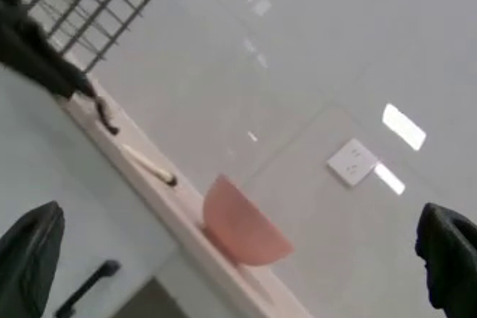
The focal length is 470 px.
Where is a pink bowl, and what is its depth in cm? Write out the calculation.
Pixel: (239, 229)
Endpoints: (206, 197), (272, 262)
Size in pixels = sqrt((272 - 206)**2 + (262 - 197)**2) = 93 px
True size ~ 12.5 cm
Depth = focal length * true size / size in pixels = 470 * 12.5 / 93 = 63.2 cm
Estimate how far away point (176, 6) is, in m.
1.34
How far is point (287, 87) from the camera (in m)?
1.20
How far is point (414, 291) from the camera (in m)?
1.03
